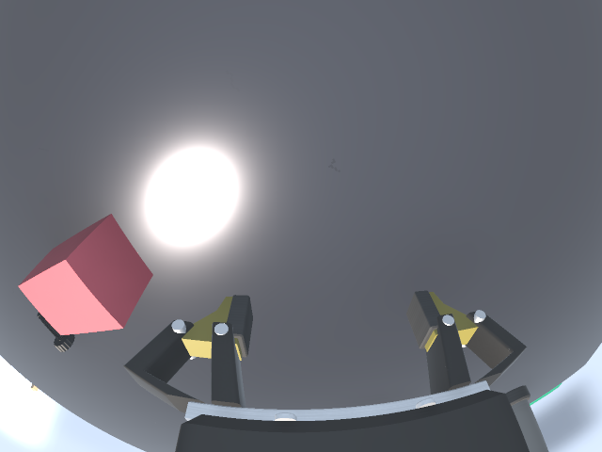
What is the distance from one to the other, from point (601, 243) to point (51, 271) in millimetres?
319

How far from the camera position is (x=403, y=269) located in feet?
0.355

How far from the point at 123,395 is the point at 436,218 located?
319 millimetres

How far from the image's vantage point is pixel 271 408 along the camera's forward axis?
0.184 m

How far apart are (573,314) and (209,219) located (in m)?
0.314

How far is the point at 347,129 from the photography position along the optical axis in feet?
0.259

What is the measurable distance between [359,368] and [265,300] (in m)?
0.085

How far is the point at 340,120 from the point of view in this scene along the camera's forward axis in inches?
3.05

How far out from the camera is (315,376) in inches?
6.04

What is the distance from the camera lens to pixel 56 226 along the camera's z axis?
0.095m

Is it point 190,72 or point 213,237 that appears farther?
point 213,237

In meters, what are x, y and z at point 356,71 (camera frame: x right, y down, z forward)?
(0.016, -0.046, 0.070)

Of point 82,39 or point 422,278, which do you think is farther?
point 422,278

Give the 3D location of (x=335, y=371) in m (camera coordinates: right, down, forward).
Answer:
(0.022, 0.091, 0.151)

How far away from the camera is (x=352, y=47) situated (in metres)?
0.066

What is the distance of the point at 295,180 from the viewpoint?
88mm

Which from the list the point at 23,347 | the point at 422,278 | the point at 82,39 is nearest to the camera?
the point at 82,39

